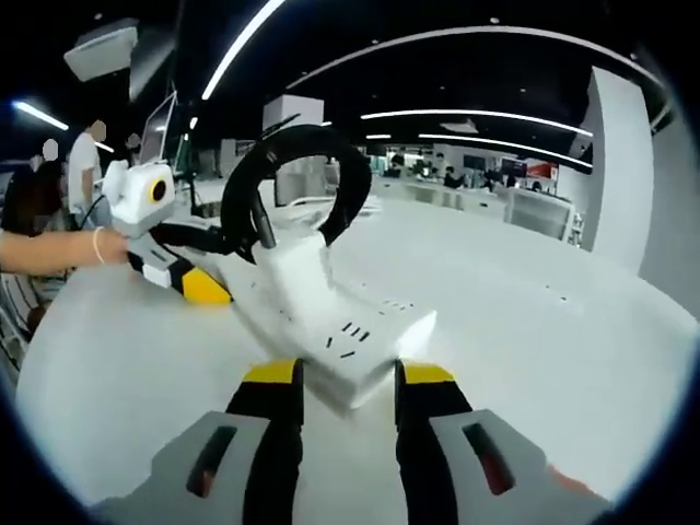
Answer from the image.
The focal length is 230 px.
Input: Give me the range from the camera to the spot at pixel [386, 131]. Report lengths in meters. Return JSON.
Output: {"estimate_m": 4.70}
Input: Give me the range from the camera to the spot at pixel [396, 152]. Report lengths in meters. Return JSON.
Output: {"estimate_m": 4.89}
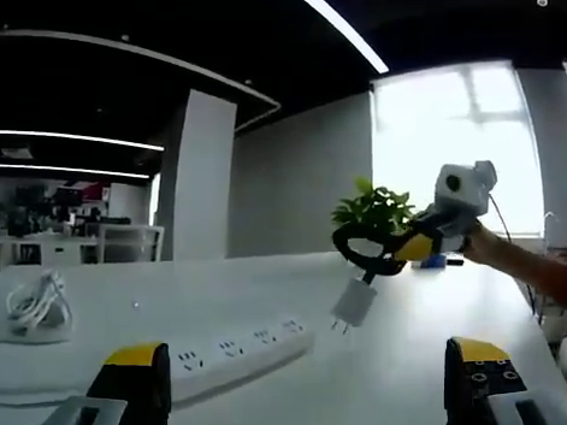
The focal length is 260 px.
Input: Give me the range from the camera to the spot at pixel [390, 177]. Report lengths in meters. Return JSON.
Output: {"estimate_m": 2.41}
Input: Give me the range from the camera to the spot at pixel [284, 296]. Report lengths in meters. Return JSON.
Output: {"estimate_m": 0.52}
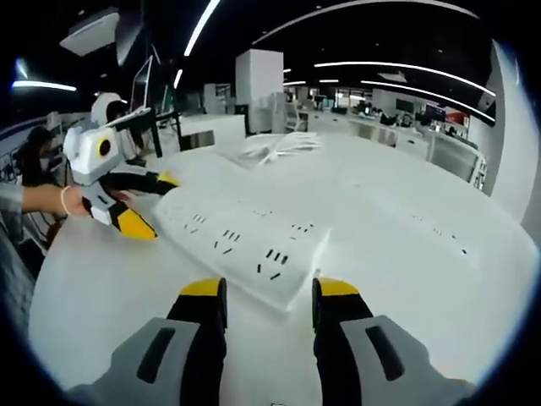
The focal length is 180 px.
Input: Give me the range from the camera to the spot at pixel [281, 74]. Report lengths in meters. Return JSON.
Output: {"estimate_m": 3.80}
Input: Give me the range from the camera to the spot at pixel [328, 252]. Report lengths in meters. Return JSON.
Output: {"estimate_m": 0.17}
